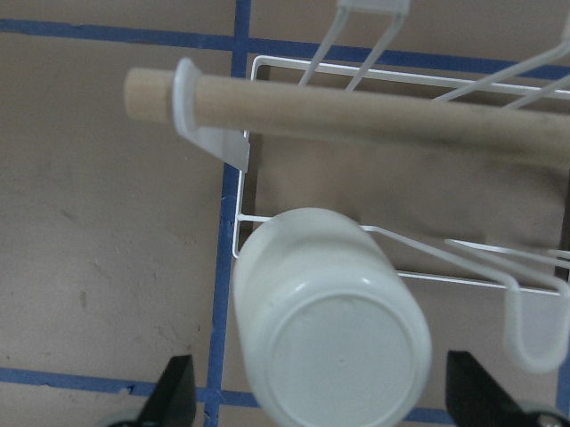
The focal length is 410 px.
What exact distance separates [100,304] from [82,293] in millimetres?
14

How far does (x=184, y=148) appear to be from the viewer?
27.7 cm

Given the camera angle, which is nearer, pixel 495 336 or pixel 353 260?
pixel 353 260

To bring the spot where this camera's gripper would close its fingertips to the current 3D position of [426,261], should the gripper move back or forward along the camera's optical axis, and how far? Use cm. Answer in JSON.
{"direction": "forward", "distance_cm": 11.6}

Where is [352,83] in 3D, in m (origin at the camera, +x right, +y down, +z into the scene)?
(0.043, -0.085, 0.271)

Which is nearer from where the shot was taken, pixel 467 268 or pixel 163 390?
pixel 163 390

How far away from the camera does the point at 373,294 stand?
0.117m

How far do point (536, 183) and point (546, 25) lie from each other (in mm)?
104

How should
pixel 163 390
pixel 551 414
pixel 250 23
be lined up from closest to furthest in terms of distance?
1. pixel 551 414
2. pixel 163 390
3. pixel 250 23

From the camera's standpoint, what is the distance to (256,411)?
11.13 inches

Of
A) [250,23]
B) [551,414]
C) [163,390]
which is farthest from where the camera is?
[250,23]

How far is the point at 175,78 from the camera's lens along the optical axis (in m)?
0.101

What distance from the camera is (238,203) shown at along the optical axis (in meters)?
0.271

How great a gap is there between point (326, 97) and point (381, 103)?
14 millimetres

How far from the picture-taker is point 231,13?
0.274 metres

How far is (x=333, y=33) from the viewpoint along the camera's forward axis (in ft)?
0.892

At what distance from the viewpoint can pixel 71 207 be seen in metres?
0.280

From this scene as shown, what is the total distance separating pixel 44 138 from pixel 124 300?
122 mm

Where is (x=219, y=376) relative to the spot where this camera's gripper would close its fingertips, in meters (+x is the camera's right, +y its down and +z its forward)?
(-0.058, 0.054, 0.122)

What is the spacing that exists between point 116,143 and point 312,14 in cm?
15.6

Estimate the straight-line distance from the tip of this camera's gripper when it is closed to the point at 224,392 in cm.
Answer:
14.9

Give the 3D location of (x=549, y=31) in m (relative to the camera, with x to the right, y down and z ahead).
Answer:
(0.172, -0.120, 0.270)

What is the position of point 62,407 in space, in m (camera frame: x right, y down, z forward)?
(-0.155, 0.135, 0.285)

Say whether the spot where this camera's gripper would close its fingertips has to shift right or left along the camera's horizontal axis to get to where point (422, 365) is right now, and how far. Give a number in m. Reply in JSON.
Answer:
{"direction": "right", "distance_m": 0.028}

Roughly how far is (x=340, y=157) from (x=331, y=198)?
1.12 inches

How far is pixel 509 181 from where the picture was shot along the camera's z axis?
10.79 inches

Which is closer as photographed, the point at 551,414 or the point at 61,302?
the point at 551,414
